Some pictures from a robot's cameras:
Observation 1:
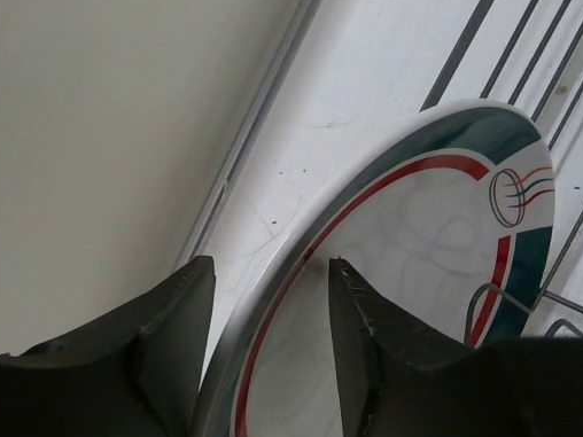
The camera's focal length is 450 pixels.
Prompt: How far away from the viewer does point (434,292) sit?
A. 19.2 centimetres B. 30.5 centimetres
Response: A

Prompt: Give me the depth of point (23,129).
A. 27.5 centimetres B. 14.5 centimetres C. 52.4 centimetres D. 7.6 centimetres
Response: A

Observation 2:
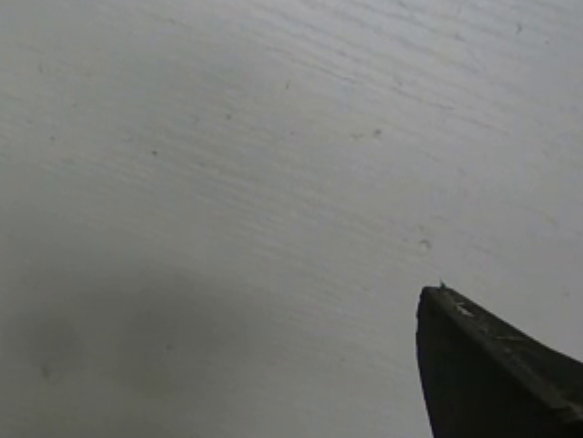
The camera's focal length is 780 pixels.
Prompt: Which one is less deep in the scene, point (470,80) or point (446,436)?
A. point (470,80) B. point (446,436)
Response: B

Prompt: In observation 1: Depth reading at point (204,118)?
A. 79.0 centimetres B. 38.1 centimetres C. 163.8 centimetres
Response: B

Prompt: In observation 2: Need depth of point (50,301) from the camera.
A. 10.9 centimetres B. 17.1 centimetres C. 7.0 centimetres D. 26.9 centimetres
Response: D

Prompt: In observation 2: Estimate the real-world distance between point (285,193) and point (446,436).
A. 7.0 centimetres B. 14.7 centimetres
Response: B

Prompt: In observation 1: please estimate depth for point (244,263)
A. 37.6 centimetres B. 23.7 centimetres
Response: A

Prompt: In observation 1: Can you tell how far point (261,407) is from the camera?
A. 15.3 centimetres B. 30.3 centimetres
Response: A

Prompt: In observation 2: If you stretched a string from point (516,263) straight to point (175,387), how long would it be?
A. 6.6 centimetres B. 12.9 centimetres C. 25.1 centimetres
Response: B

